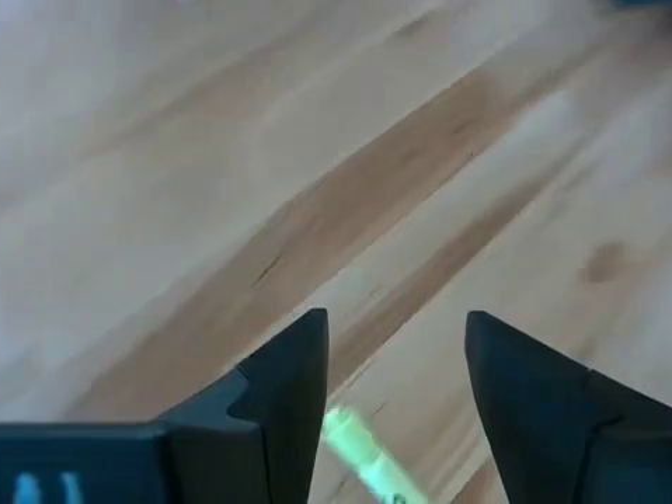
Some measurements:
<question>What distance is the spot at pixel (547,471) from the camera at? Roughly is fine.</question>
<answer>About 3 inches</answer>
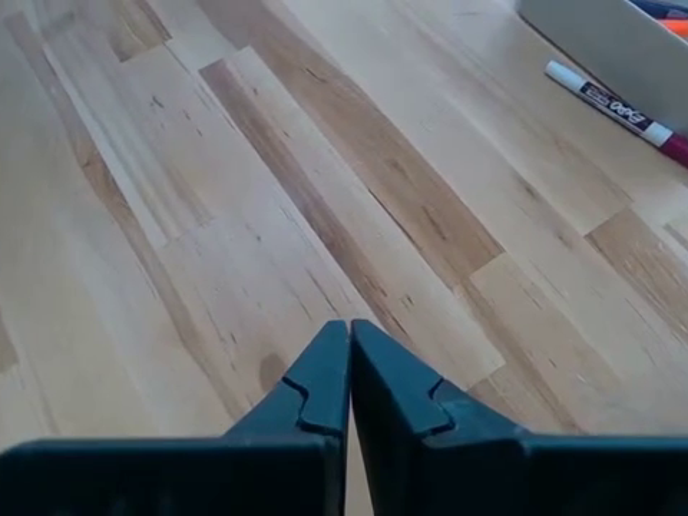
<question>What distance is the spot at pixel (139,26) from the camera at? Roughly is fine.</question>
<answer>About 14 inches</answer>
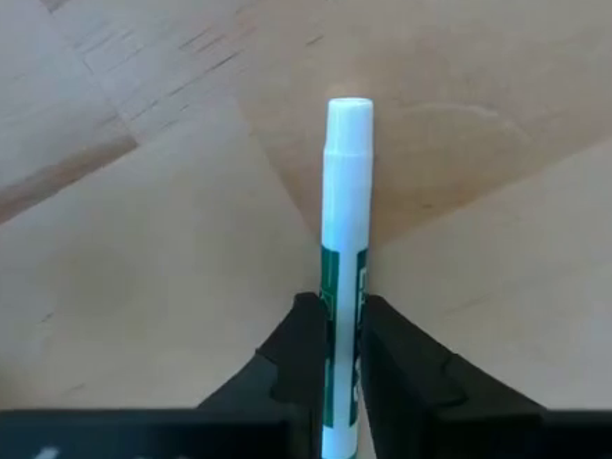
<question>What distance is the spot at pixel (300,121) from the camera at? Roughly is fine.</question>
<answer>About 3 inches</answer>
